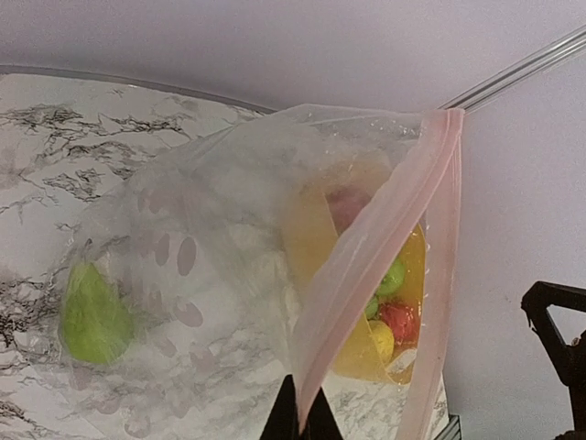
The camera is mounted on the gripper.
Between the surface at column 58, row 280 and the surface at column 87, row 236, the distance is 5.9 cm.
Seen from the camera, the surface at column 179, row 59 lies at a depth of 38.2 cm.
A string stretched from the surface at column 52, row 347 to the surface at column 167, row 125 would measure 31.4 cm.
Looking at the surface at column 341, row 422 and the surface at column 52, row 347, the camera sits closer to the surface at column 52, row 347.
